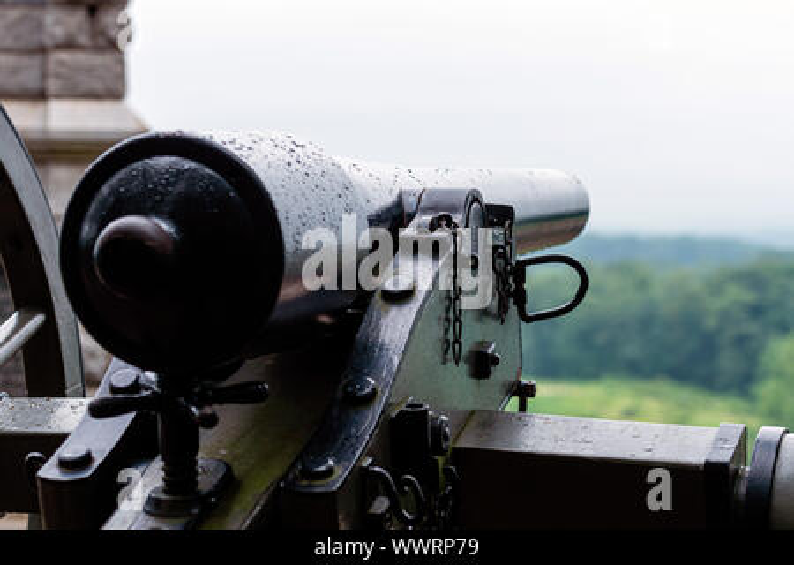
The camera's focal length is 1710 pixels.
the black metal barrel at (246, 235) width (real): 0.3 metres
